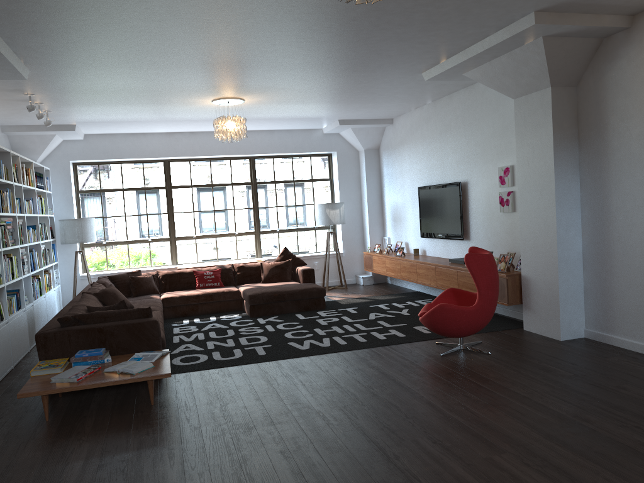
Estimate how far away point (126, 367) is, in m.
4.578
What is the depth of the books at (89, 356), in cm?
490.1
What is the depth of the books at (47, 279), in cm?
853.6
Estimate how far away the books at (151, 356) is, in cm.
497.1
